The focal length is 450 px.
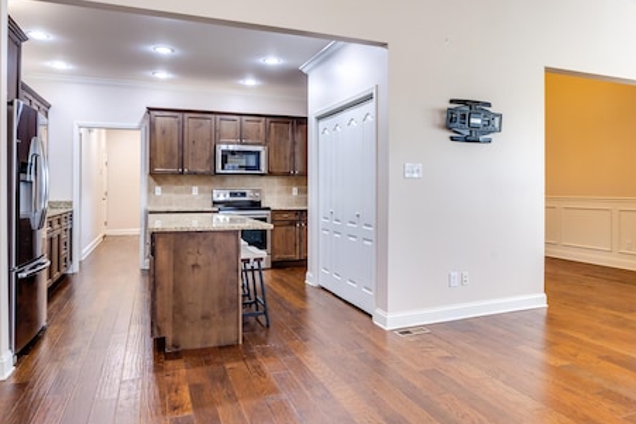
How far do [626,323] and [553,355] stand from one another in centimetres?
120

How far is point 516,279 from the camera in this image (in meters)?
4.11

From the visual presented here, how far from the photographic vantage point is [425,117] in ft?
11.9

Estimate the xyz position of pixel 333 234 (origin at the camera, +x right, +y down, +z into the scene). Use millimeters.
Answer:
(175, 234, 4829)

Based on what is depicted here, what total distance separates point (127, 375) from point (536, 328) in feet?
9.87

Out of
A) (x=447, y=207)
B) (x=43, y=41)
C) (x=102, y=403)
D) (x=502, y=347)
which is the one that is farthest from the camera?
(x=43, y=41)

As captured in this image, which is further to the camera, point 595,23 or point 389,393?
point 595,23

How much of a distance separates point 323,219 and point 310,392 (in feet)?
8.78

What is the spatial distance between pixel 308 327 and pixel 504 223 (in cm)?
198

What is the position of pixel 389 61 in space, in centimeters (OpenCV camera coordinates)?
(58, -121, 349)

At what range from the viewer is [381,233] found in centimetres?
367

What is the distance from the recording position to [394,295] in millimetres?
3636

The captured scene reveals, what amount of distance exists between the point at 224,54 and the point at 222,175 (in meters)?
2.17

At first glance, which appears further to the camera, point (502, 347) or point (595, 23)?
point (595, 23)

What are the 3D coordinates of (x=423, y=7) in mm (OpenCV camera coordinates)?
(884, -1704, 3573)

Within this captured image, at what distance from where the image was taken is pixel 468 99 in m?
3.77

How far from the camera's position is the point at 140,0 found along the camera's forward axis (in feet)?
9.16

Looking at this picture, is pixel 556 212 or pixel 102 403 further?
pixel 556 212

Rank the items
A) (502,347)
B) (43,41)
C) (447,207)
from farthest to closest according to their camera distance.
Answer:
(43,41) > (447,207) > (502,347)

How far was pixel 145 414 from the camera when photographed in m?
2.33

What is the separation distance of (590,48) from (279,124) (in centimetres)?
409

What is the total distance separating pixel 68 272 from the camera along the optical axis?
6032mm

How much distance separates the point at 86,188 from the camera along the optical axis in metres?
7.41
